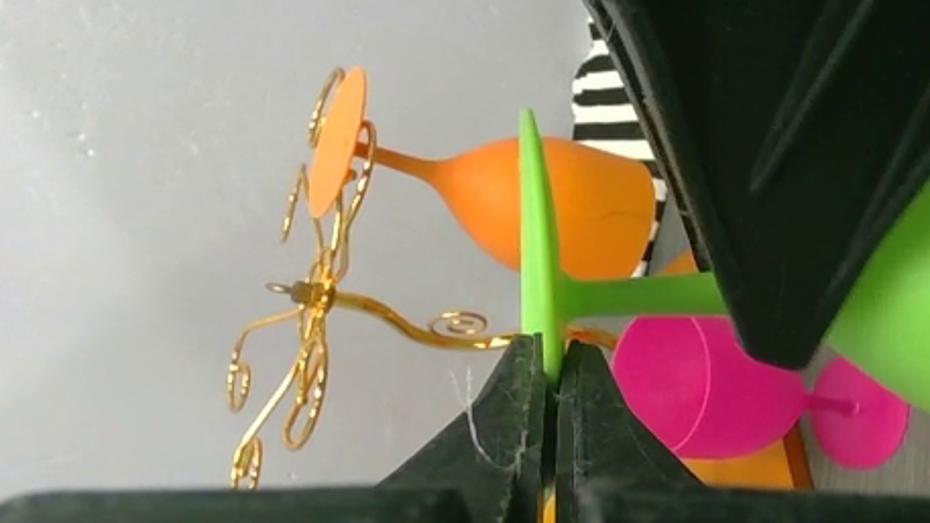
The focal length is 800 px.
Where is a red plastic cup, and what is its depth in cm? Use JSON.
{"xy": [715, 403], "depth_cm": 38.9}
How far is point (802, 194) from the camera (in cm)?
12.9
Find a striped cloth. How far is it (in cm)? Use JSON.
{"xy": [607, 123], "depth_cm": 81.6}
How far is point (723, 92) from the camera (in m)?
0.123
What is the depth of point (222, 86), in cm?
72.3
